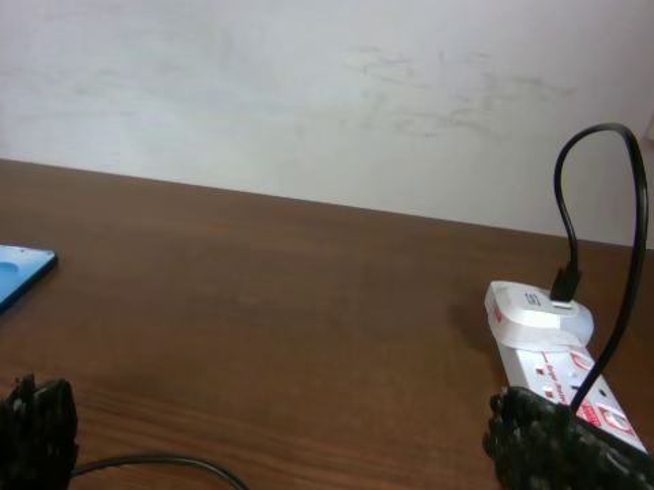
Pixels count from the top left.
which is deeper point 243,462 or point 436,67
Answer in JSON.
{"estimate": "point 436,67"}
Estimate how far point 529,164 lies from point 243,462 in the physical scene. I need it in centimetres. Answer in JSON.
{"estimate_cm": 50.4}
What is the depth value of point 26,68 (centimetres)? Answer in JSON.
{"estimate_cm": 58.7}
